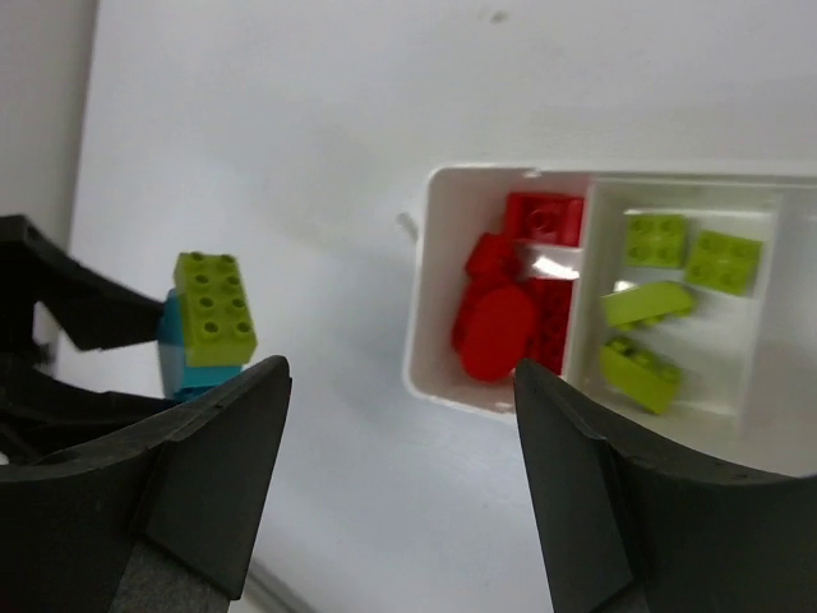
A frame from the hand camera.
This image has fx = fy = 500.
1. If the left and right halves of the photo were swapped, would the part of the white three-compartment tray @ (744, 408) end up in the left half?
yes
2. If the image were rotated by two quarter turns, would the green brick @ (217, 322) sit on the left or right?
right
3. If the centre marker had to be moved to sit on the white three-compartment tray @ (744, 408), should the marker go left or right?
right
